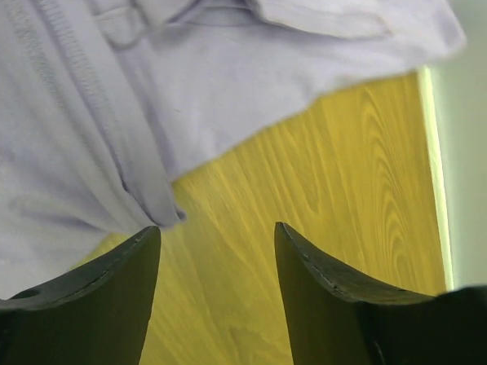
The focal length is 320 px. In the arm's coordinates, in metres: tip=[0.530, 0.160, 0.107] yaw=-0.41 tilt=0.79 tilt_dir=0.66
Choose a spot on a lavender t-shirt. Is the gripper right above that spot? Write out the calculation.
Lavender t-shirt: pixel (128, 89)
Spot straight below the gripper: (172, 198)
Offset right in the picture ≈ -0.023 m
Offset up in the picture ≈ 0.070 m
Picture right, in the arm's axes = (cos(yaw), sin(yaw)) = (cos(-0.41), sin(-0.41)) = (0.917, -0.399)
Picture up, in the arm's axes = (-sin(yaw), cos(yaw)) = (0.399, 0.917)
Move = offset right × picture right + offset up × picture up = -0.023 × (0.917, -0.399) + 0.070 × (0.399, 0.917) = (0.007, 0.073) m
Target = tip + move = (0.530, 0.160) + (0.007, 0.073) = (0.537, 0.233) m
Length of the move = √(0.007² + 0.073²) = 0.073 m
Lined up (within 0.02 m)? 0.073 ≥ 0.02, so no
